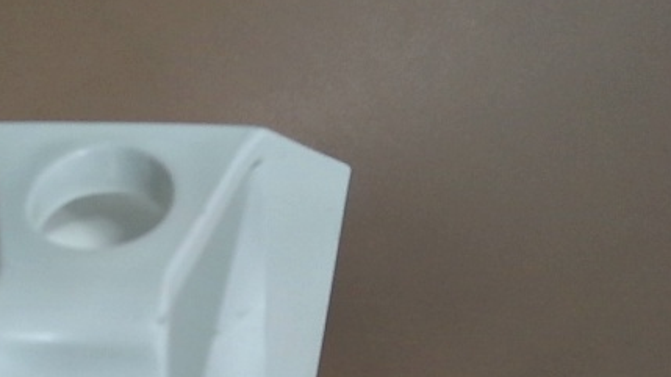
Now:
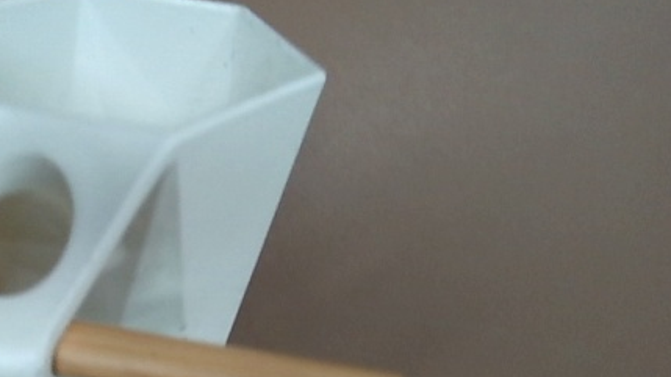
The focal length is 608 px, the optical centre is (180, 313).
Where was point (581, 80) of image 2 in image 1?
[481, 47]
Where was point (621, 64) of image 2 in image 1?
[521, 28]
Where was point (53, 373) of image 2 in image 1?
moved
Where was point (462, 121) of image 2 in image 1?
[363, 97]
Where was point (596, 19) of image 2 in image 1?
out of view
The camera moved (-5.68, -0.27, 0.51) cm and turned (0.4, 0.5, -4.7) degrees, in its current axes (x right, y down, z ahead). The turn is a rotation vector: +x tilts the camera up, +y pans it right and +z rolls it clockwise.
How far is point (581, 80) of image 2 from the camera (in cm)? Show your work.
In image 1: (481, 47)
Lens distortion: small
Corrected for the turn = (481, 47) rotated by (-0.4, -0.5, 4.7) degrees = (494, 78)
Disparity in x = 494 - 581 = -87 px
Pixels from centre = 494 - 180 = 314 px
Depth = (focal length * move right - pixels from centre * move ahead) / disparity = (608 * (-5.68) - 314 * 0.51) / (-87) = (-3453.44 - 160.14) / (-87) = -3613.58 / (-87) = 41.5 cm
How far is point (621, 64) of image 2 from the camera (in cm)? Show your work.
In image 1: (521, 28)
Lens distortion: small
Corrected for the turn = (521, 28) rotated by (-0.4, -0.5, 4.7) degrees = (535, 63)
Disparity in x = 535 - 621 = -86 px
Pixels from centre = 535 - 180 = 355 px
Depth = (focal length * move right - pixels from centre * move ahead) / disparity = (608 * (-5.68) - 355 * 0.51) / (-86) = (-3453.44 - 181.05) / (-86) = -3634.49 / (-86) = 42.3 cm
